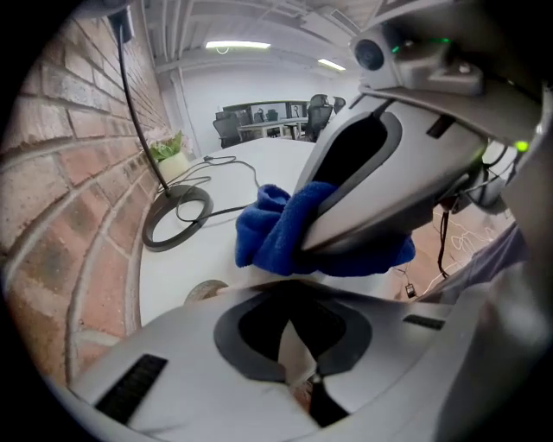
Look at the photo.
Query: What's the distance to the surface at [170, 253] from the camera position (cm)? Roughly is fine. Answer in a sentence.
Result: The distance between the camera and the surface at [170, 253] comes out to 14 cm.
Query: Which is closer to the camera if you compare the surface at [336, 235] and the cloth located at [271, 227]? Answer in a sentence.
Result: Comparing the surface at [336, 235] and the cloth located at [271, 227], the smaller distance from the camera belongs to the surface at [336, 235].
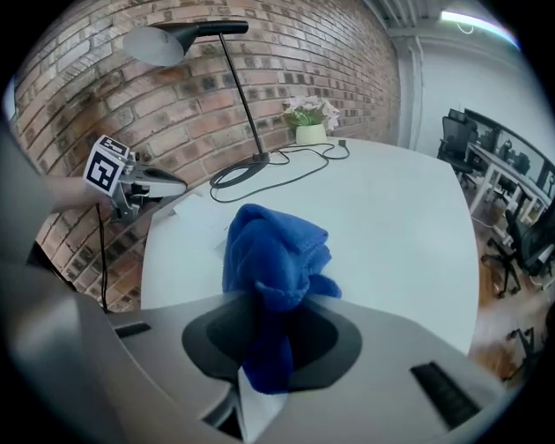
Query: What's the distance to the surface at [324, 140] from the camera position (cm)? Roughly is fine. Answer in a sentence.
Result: The distance between the camera and the surface at [324, 140] comes out to 47 cm.
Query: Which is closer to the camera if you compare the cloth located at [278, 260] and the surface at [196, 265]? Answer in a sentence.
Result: Comparing the cloth located at [278, 260] and the surface at [196, 265], the smaller distance from the camera belongs to the cloth located at [278, 260].
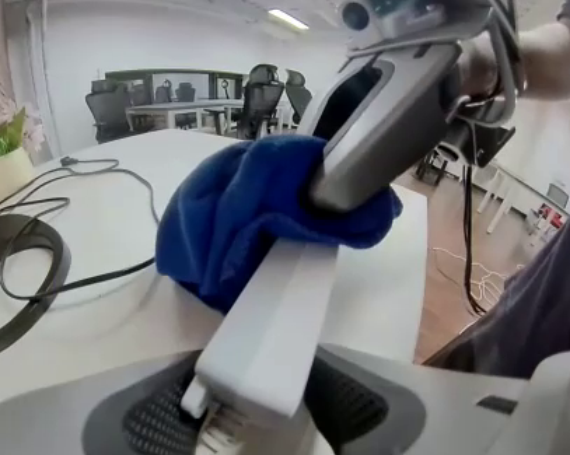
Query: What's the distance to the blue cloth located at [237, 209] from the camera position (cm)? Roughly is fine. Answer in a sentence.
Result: The distance between the camera and the blue cloth located at [237, 209] comes out to 9 cm.
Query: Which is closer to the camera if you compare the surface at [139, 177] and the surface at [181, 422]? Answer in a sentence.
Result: Comparing the surface at [139, 177] and the surface at [181, 422], the smaller distance from the camera belongs to the surface at [181, 422].
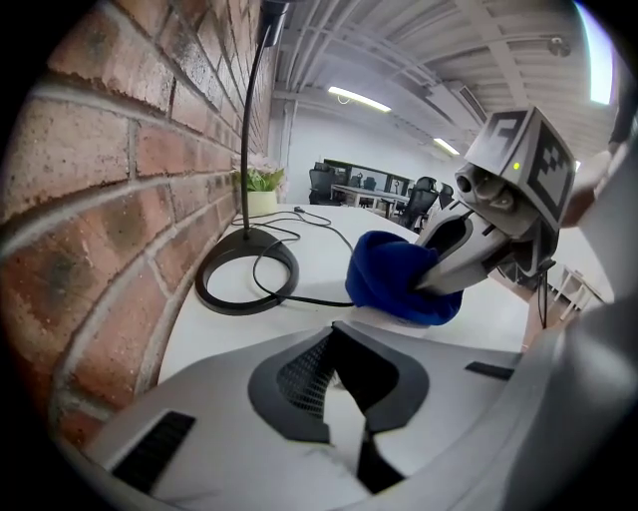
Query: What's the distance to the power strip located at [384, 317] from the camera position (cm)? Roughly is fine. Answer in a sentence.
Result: The distance between the camera and the power strip located at [384, 317] comes out to 12 cm.
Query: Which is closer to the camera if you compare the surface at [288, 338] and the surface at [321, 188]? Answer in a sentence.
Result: Comparing the surface at [288, 338] and the surface at [321, 188], the smaller distance from the camera belongs to the surface at [288, 338].
